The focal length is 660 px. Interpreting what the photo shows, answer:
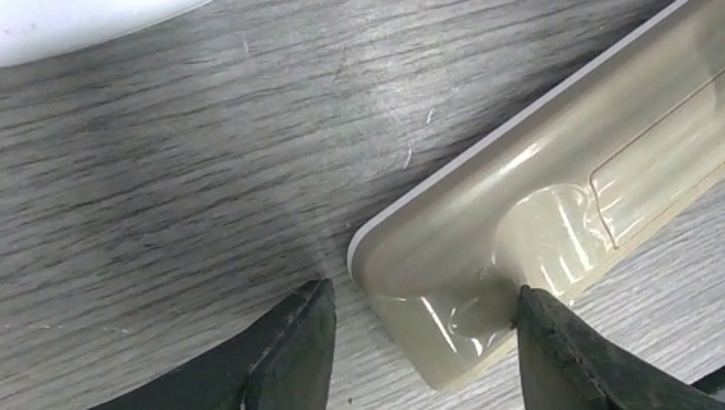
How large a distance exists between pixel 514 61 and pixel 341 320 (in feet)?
0.242

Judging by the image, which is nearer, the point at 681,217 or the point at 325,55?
the point at 325,55

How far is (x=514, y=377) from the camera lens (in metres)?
0.187

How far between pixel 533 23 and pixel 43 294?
119 mm

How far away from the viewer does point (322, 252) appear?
150mm

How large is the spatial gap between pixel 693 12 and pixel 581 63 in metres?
0.028

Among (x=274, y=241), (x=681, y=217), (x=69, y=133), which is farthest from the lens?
(x=681, y=217)

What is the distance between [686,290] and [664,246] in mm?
23

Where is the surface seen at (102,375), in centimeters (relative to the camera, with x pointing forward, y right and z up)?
(14.0, -5.3, -3.5)

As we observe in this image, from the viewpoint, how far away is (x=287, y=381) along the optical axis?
0.339 feet

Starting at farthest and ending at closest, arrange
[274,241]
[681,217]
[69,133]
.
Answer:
[681,217], [274,241], [69,133]

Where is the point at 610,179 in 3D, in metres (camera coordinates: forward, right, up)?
(0.147, 0.057, 0.006)

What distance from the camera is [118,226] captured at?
132mm

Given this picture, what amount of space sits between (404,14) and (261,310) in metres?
0.072

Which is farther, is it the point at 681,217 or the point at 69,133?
the point at 681,217

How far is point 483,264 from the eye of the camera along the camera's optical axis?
0.465 ft

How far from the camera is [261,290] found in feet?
0.484

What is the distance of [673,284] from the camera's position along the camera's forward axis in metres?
0.202

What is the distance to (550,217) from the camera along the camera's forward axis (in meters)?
0.143

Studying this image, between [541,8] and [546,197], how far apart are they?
0.046 metres

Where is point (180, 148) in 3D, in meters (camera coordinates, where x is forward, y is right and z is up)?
(0.132, -0.035, 0.011)

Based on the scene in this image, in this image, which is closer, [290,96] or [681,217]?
[290,96]

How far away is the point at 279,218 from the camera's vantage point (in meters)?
0.144
